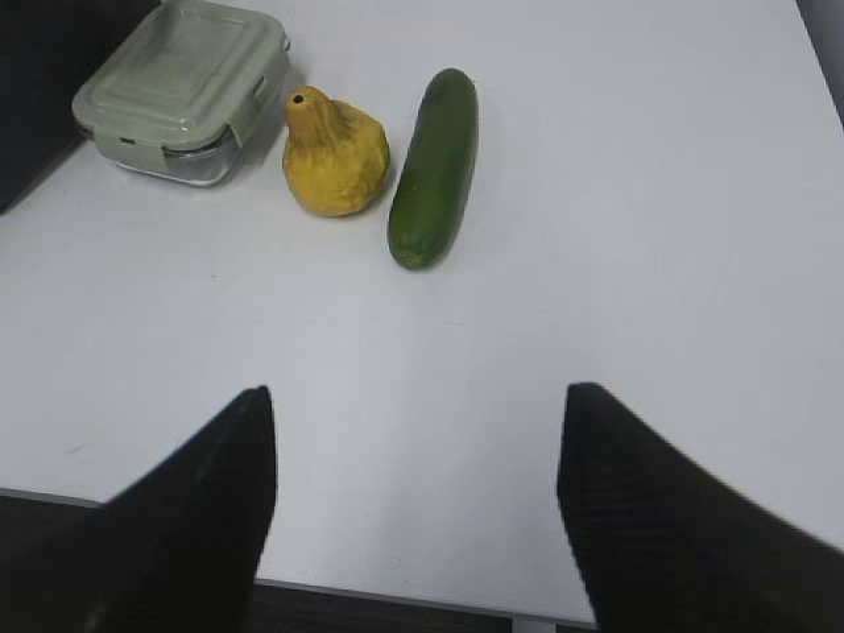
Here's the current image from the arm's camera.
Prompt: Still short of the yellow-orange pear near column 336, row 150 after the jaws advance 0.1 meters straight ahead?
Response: yes

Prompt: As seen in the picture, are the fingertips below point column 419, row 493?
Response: No.

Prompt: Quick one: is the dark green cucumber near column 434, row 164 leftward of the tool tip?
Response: no

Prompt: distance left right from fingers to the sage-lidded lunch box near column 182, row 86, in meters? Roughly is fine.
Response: Approximately 0.14 meters to the left.

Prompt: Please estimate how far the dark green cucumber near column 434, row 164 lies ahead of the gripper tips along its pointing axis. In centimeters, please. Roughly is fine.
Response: Something like 30 centimeters.

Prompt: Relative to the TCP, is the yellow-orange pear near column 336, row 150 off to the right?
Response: no

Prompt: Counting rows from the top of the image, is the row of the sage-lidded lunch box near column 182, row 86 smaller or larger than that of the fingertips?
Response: The row number is smaller for the sage-lidded lunch box near column 182, row 86.

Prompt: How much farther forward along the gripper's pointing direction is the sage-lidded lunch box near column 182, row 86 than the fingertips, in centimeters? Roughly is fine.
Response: 33 centimeters or so.

